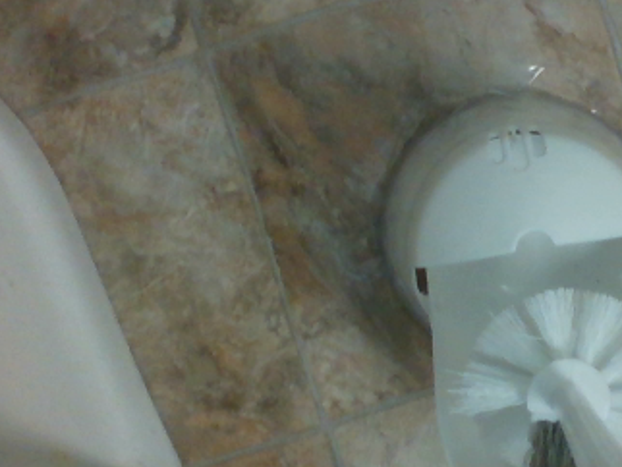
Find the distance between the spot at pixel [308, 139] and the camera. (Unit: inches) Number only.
23.0

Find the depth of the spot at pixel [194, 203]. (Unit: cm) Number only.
59.2

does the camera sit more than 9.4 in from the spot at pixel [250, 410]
yes

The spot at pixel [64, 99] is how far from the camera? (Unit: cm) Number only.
59.8

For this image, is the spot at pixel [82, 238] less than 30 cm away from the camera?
no

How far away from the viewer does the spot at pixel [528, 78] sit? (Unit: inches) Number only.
22.2

